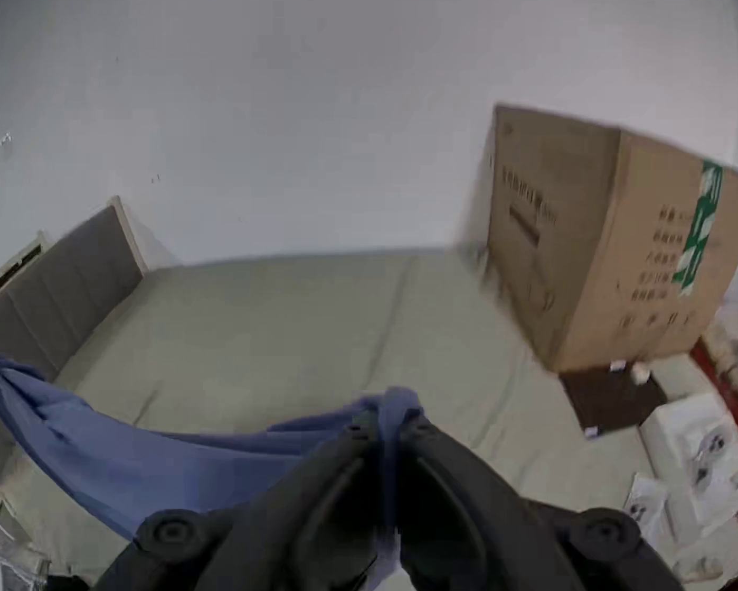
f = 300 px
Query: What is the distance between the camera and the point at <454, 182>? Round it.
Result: Approximately 0.94 m
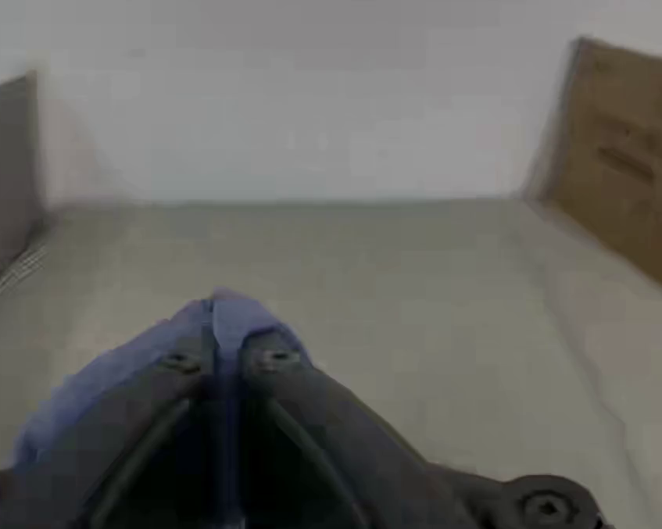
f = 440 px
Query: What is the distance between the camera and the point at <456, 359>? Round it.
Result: Approximately 0.78 m
